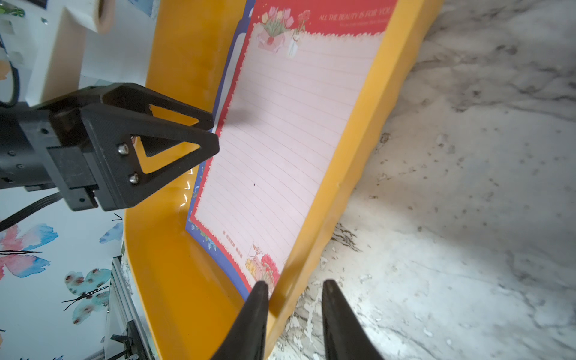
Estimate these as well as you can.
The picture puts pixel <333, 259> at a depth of 15.7 centimetres.
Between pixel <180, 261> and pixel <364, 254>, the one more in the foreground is pixel <364, 254>.
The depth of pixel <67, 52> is 11.7 centimetres.
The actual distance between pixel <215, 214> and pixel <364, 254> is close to 16.0 centimetres.
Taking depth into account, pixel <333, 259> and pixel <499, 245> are 9.4 centimetres apart.
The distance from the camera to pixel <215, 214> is 22.7 centimetres.
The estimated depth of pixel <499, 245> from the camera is 10.2 centimetres.
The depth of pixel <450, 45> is 11.6 centimetres.
